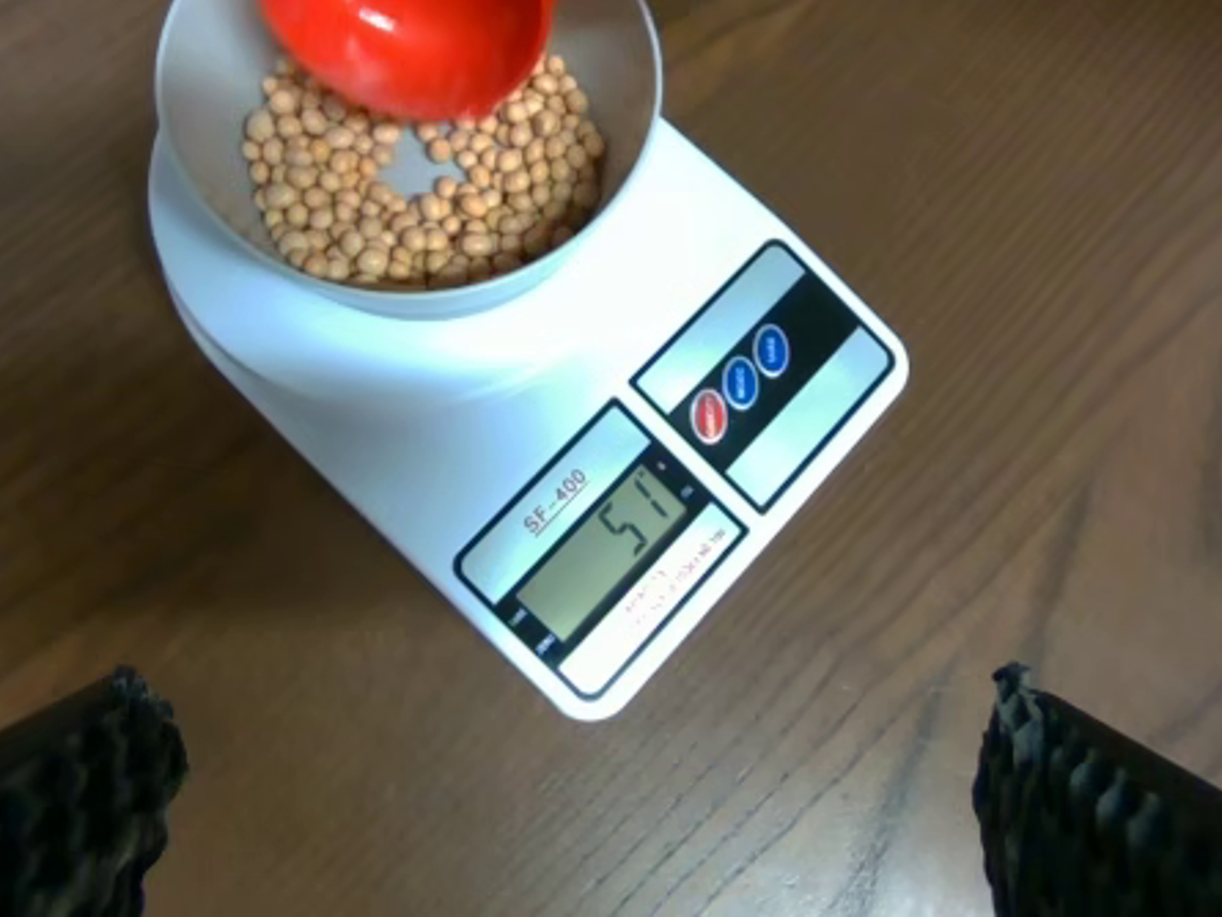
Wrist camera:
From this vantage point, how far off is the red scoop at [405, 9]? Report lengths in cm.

About 20.4cm from the camera.

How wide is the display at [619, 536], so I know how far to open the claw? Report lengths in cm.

My estimate is 1.9cm.

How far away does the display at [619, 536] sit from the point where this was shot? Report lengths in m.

0.253m.

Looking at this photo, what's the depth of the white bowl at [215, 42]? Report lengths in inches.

Roughly 9.0in from the viewpoint.

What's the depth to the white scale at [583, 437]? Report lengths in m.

Looks like 0.257m.

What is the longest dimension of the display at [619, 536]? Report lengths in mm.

Best guess, 51mm.

